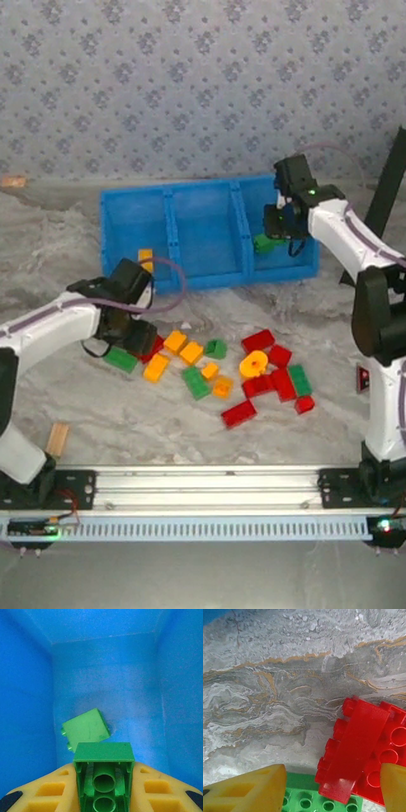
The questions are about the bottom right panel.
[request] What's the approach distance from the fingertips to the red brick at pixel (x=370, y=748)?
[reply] 0.008 meters
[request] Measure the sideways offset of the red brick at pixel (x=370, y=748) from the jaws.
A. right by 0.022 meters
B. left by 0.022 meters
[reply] A. right by 0.022 meters
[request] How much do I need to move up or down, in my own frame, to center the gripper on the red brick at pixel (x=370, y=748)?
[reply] up by 0.011 meters
